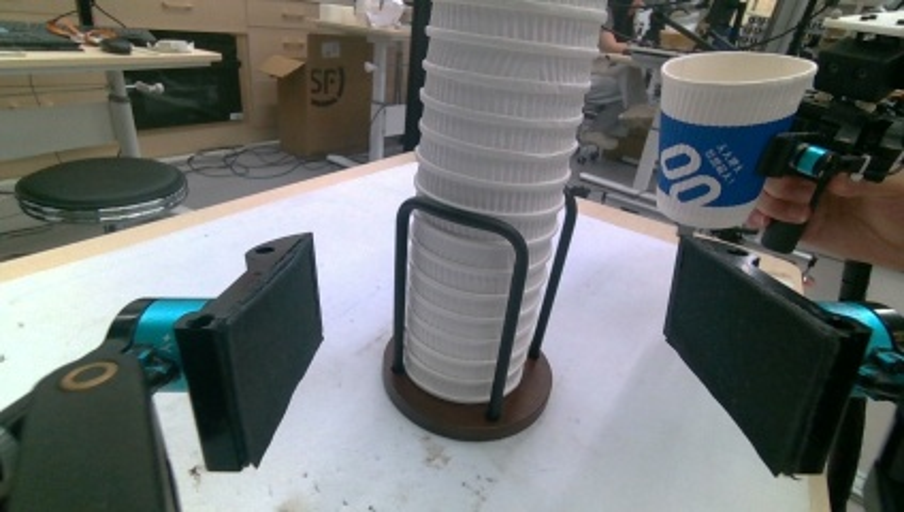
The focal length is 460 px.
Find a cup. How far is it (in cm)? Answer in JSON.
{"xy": [732, 90], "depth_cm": 23.7}
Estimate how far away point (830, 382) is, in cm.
6.4
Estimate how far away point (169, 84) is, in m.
2.297
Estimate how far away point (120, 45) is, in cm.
127.6
